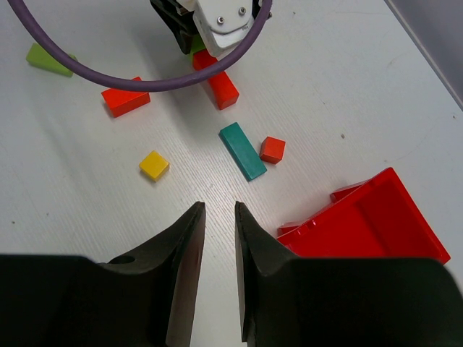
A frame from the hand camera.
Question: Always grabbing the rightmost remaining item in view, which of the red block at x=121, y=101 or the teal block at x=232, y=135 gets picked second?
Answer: the red block

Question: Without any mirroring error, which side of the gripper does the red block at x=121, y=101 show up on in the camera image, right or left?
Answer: left

